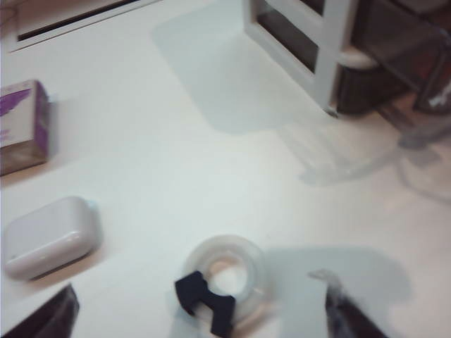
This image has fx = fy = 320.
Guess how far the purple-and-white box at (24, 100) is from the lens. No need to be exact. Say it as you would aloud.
twenty-six centimetres
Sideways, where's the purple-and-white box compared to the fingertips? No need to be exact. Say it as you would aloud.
sixteen centimetres to the left
